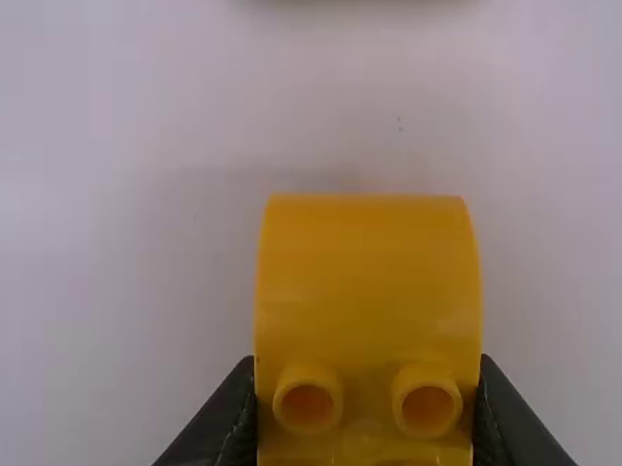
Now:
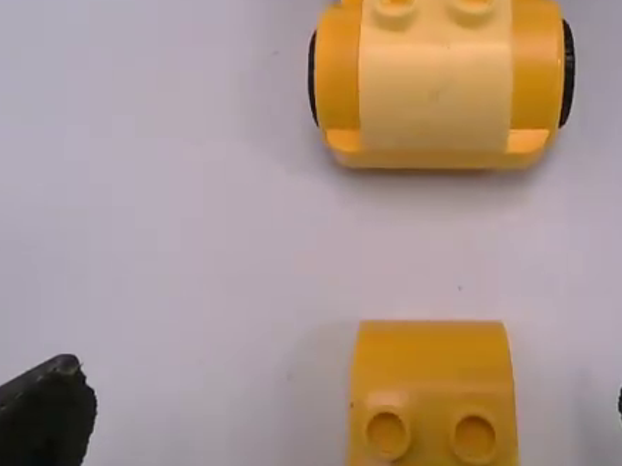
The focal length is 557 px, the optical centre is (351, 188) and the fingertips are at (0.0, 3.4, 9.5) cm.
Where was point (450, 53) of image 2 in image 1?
out of view
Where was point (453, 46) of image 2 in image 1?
out of view
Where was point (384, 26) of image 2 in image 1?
out of view
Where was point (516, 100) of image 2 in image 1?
out of view
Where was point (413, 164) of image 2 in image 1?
out of view
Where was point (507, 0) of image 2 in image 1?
out of view
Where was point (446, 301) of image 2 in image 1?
[386, 146]
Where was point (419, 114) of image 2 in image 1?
out of view
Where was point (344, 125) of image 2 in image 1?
out of view
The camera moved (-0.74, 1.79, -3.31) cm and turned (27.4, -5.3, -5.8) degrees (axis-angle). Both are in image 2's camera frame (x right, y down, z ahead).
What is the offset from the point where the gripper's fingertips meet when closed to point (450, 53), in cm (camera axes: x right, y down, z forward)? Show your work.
In image 1: out of view, so can't triangulate
Depth by eye ≈ 11.5 cm
Right of the camera = (x − centre x) × depth / focal length = (450 − 351) × 11.5 / 557 = 2.0 cm
Down from the camera = (y − centre y) × depth / focal length = (53 − 188) × 11.5 / 557 = -2.8 cm
Offset = (right, down, depth) − fingertips = (2.0, -2.8, 11.5) − (0.0, 3.4, 9.5) = (2.0, -6.2, 2.0) cm
Between the fingers? no
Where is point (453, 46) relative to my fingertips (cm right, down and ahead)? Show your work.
In image 1: out of view, so can't triangulate
Depth by eye ≈ 11.5 cm
Right of the camera = (x − centre x) × depth / focal length = (453 − 351) × 11.5 / 557 = 2.1 cm
Down from the camera = (y − centre y) × depth / focal length = (46 − 188) × 11.5 / 557 = -2.9 cm
Offset = (right, down, depth) − fingertips = (2.1, -2.9, 11.5) − (0.0, 3.4, 9.5) = (2.1, -6.3, 2.0) cm
Between the fingers? no
